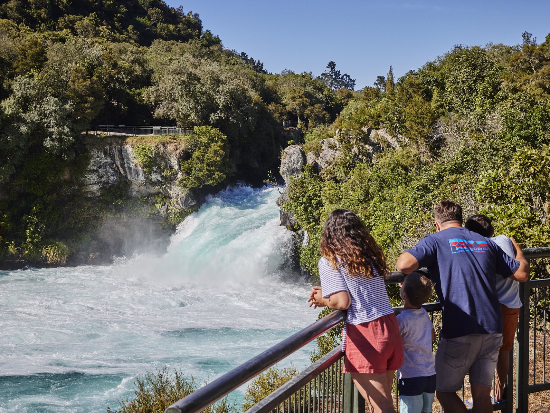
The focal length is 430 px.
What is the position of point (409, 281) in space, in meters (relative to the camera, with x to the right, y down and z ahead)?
(0.82, 0.45, 2.58)

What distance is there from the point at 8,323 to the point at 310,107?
34682 millimetres

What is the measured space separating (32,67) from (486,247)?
32077 mm

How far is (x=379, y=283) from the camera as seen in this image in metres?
2.43

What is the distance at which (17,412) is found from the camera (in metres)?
9.61

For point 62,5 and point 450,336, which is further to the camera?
point 62,5

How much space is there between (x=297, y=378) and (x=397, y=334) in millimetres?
673

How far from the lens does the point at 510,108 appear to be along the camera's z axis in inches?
760

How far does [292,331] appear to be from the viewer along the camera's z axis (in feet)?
48.5

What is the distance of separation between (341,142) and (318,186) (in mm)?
3304

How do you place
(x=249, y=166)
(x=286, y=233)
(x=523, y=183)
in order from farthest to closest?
(x=249, y=166) > (x=286, y=233) > (x=523, y=183)

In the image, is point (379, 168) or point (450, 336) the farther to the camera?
point (379, 168)

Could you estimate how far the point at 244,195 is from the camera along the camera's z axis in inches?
1231

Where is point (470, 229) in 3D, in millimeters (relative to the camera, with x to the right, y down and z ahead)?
(1555, 179, 3377)

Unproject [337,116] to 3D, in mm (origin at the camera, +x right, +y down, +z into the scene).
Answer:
(5335, -7642, 36139)

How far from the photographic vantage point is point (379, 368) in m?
2.24

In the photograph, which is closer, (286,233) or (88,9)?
(286,233)

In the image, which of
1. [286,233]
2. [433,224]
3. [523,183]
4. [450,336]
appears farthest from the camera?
[286,233]

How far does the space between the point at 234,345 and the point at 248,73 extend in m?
35.1

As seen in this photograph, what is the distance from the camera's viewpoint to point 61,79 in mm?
26810

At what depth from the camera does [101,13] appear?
50.0 metres

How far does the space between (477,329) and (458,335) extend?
12 centimetres

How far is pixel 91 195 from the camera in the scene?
2733cm
